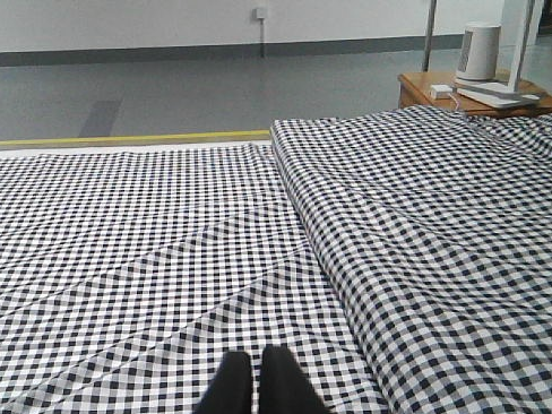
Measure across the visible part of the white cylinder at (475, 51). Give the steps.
Physical span ≈ 11.5 cm
Endpoints: (461, 49), (496, 54)
Span in the image = √((496 − 461)² + (54 − 49)²) = 35 px
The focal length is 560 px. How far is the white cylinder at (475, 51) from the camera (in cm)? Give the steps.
Distance = focal length × physical span ÷ span in the image = 560 × 11.5 ÷ 35 = 184.0 cm
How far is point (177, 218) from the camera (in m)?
1.140
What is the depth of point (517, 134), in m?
1.380
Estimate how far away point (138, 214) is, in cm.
116.6
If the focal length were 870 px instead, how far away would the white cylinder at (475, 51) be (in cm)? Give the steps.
Distance = focal length × physical span ÷ span in the image = 870 × 11.5 ÷ 35 = 285.9 cm
